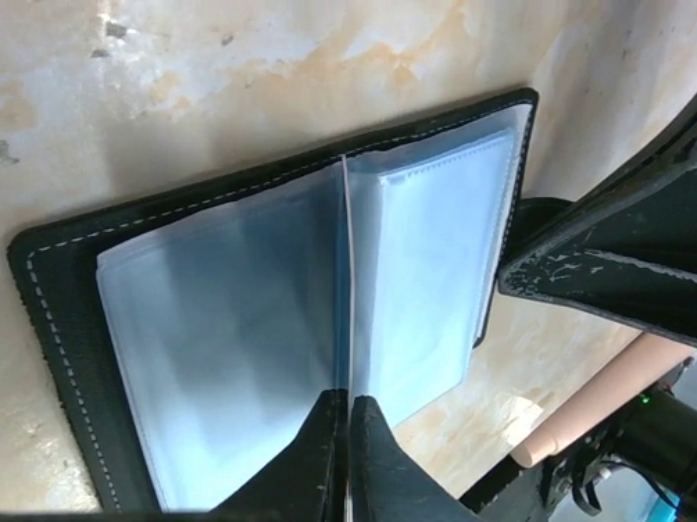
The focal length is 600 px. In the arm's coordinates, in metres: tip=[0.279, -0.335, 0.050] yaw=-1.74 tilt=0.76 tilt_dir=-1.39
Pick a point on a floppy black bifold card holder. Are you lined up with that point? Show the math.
Floppy black bifold card holder: at (364, 177)
Spot straight below the gripper: (282, 360)
Error right in the picture ≈ 0.024 m
Error up in the picture ≈ 0.049 m
Picture right, in the arm's axes = (cos(yaw), sin(yaw)) = (cos(-1.74), sin(-1.74)) = (-0.168, -0.986)
Picture up, in the arm's axes = (-sin(yaw), cos(yaw)) = (0.986, -0.168)
Move = error right * picture right + error up * picture up = 0.024 * (-0.168, -0.986) + 0.049 * (0.986, -0.168) = (0.044, -0.032) m
New position = tip + move = (0.279, -0.335) + (0.044, -0.032) = (0.323, -0.367) m
Length of the move = sqrt(0.044^2 + (-0.032)^2) = 0.054 m
Lined up (within 0.02 m)? 0.054 >= 0.02, so no
